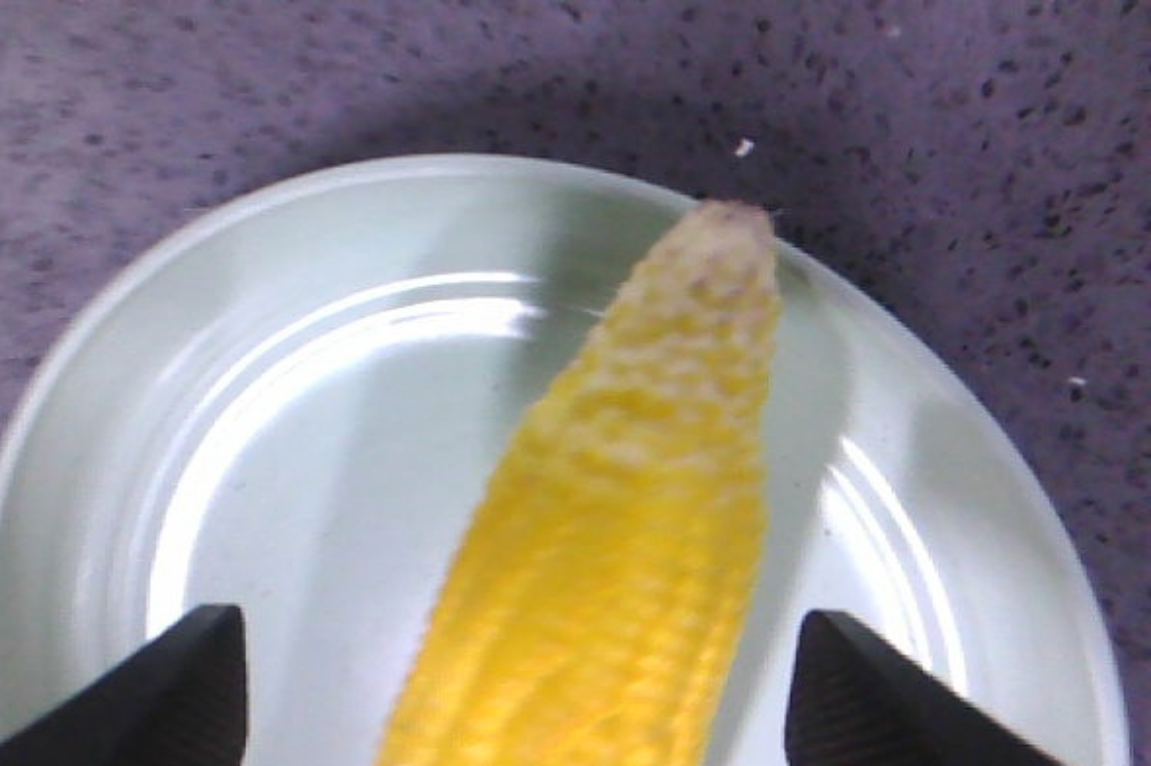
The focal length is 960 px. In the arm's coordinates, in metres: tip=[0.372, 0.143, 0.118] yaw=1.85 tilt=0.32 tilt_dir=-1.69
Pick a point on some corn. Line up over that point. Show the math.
Corn: at (603, 605)
Spot straight below the gripper: (532, 668)
Offset right in the image ~ 0.008 m
Offset up in the image ~ 0.009 m
Image right, in the arm's axes = (cos(yaw), sin(yaw)) = (cos(1.85), sin(1.85)) = (-0.276, 0.961)
Image up, in the arm's axes = (-sin(yaw), cos(yaw)) = (-0.961, -0.276)
Move = offset right * image right + offset up * image up = 0.008 * (-0.276, 0.961) + 0.009 * (-0.961, -0.276) = (-0.011, 0.005) m
New position = tip + move = (0.372, 0.143) + (-0.011, 0.005) = (0.361, 0.148) m
Length of the move = sqrt((-0.011)**2 + 0.005**2) = 0.012 m
Lined up to begin with (within 0.02 m)? 0.012 < 0.02, so yes
